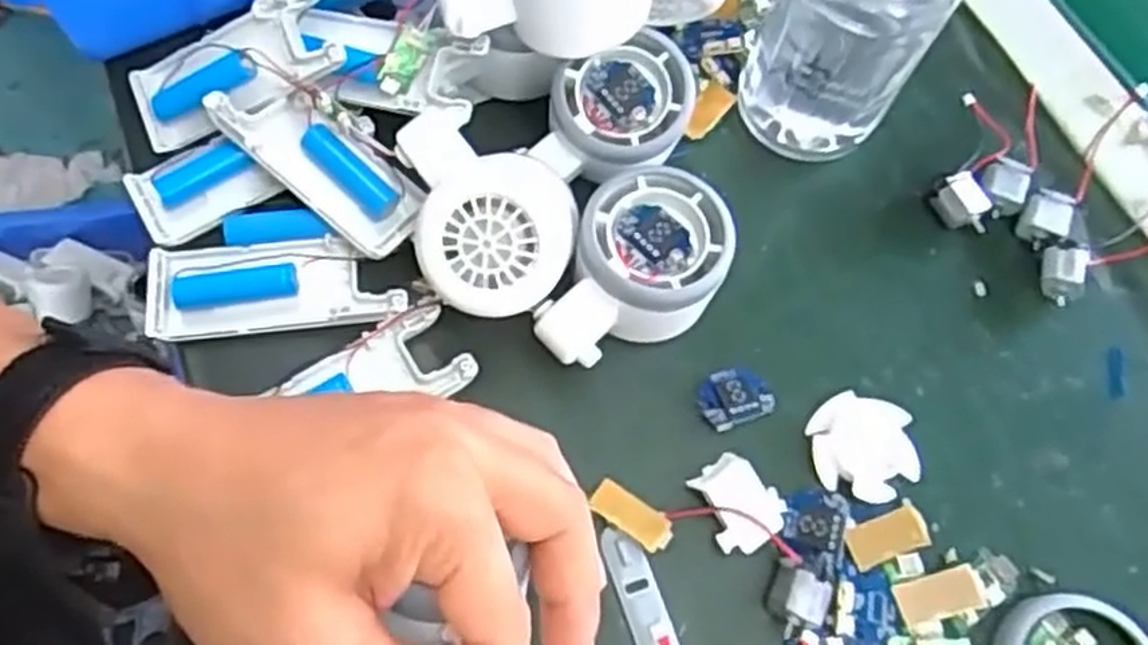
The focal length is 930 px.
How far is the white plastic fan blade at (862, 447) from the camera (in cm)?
36.9
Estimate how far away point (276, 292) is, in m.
0.385
